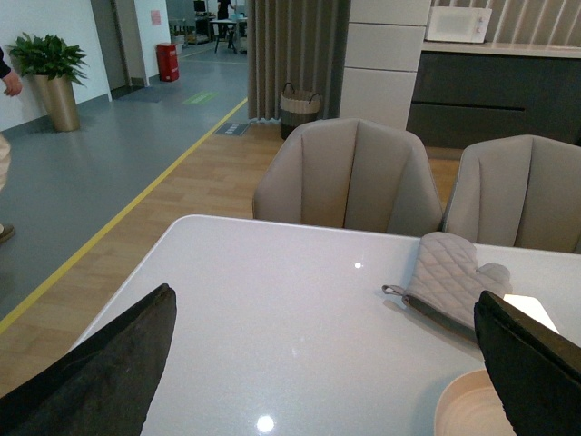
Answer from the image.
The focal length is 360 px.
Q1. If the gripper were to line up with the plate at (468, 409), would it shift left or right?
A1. I'd say right.

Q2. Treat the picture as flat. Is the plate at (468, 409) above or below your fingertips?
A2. In the picture, the plate at (468, 409) is below the fingertips.

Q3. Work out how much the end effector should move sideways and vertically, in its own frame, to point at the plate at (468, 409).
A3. Shift 20.4 cm to the right and 33.6 cm down.

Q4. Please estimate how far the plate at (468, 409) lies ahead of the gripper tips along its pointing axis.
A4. 18.1 cm more.

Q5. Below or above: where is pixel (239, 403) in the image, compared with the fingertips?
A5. In the image, pixel (239, 403) is below the fingertips.

